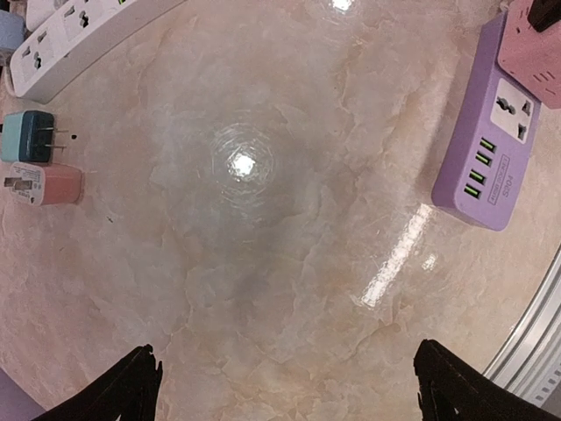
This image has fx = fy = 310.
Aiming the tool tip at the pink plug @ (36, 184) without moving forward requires six inches left and one inch up.
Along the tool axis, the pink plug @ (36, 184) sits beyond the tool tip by four inches.
